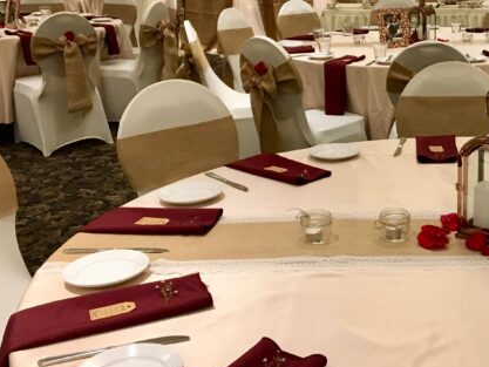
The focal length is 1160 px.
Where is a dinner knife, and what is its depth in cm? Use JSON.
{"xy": [100, 349], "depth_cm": 198.0}
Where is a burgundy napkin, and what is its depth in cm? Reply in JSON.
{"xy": [79, 327], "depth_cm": 203.5}
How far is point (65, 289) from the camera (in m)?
2.215
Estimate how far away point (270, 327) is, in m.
2.035
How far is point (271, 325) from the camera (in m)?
2.043
